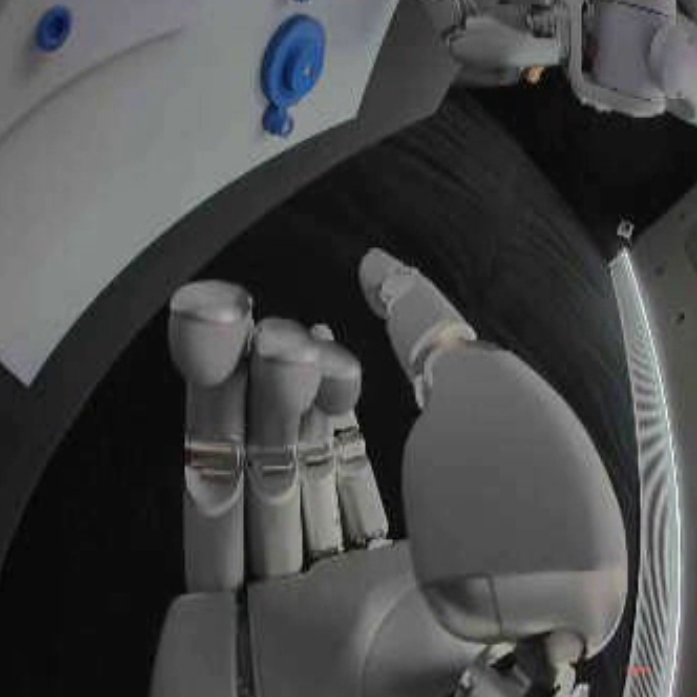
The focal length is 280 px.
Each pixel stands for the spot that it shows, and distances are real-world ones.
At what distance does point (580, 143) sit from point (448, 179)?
179.2 centimetres

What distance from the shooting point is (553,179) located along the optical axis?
6.614 ft

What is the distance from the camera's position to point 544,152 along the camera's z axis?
6.504ft

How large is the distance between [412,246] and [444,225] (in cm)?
22.2

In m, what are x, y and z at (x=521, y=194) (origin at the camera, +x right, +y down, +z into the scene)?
(1.075, -0.827, 1.507)

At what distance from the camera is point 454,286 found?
92.8 cm

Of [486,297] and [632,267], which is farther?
[632,267]

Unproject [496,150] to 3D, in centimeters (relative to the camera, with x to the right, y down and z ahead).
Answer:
(99.7, -115.8, 165.8)

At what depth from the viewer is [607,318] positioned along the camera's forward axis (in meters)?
1.372

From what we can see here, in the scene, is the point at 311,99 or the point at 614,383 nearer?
the point at 311,99

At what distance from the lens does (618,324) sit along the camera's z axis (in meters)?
1.425

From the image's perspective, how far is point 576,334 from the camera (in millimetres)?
1112

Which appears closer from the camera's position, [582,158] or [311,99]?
[311,99]

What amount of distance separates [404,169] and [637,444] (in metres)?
1.705

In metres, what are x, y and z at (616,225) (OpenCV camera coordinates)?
(2.394, -0.996, 1.769)

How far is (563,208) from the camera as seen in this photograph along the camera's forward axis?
1789 mm

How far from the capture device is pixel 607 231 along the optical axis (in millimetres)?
1857

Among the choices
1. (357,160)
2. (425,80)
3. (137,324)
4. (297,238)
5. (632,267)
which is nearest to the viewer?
(137,324)

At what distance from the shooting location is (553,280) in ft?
4.016

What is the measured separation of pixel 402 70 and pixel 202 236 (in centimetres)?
33.3

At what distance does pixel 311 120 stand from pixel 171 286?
0.183m

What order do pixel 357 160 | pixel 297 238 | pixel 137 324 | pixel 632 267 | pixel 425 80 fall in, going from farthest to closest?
1. pixel 632 267
2. pixel 357 160
3. pixel 297 238
4. pixel 425 80
5. pixel 137 324

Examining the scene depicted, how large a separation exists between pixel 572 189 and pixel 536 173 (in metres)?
0.534
